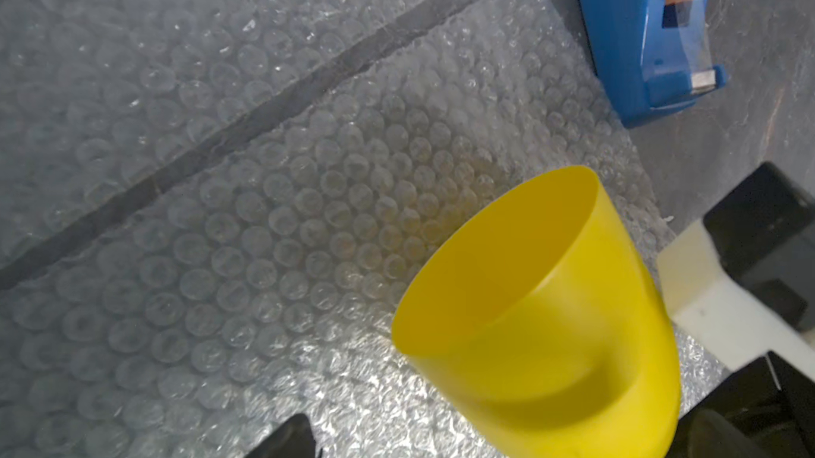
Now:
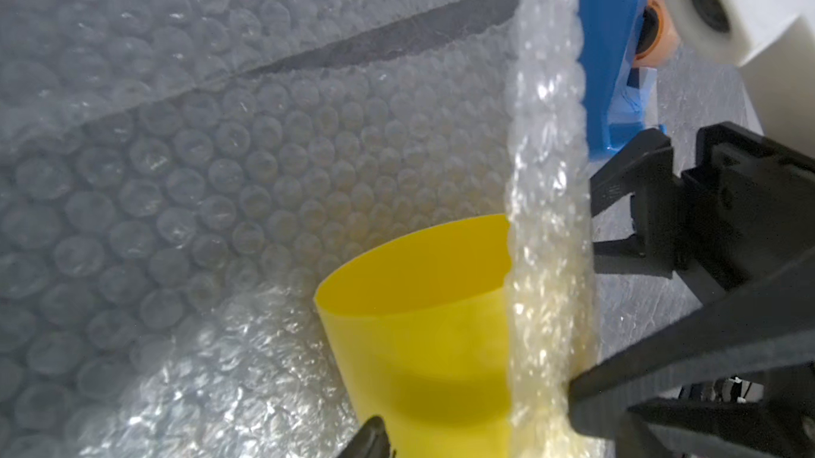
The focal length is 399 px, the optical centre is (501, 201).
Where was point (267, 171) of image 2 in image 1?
[244, 230]
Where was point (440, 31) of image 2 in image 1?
[414, 35]
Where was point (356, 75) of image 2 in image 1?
[323, 110]
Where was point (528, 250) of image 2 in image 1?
moved
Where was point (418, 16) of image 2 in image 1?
[386, 28]
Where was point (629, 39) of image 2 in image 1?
out of view
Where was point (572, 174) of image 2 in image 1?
moved
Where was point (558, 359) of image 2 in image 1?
moved
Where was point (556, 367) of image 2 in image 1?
moved
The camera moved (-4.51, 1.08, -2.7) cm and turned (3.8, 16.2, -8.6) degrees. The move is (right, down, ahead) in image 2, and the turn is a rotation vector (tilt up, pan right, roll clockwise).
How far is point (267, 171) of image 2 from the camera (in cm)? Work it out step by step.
Same point in image 1: (244, 230)
Lens distortion: small
With the camera's turn undone = (244, 230) rotated by (-3.8, -16.2, 8.6) degrees = (36, 209)
Shift in x = 36 − 267 = -231 px
Pixels from centre = 36 − 501 = -465 px
Depth = (focal length × move right − pixels from centre × move ahead) / shift = (399 × (-4.51) − (-465) × (-2.7)) / (-231) = (-1799.49 − 1255.5) / (-231) = -3054.99 / (-231) = 13.2 cm
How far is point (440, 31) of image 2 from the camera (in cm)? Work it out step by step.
Same point in image 1: (414, 35)
Lens distortion: small, but non-square pixels can throw off triangulation
Depth by eye ≈ 18.4 cm
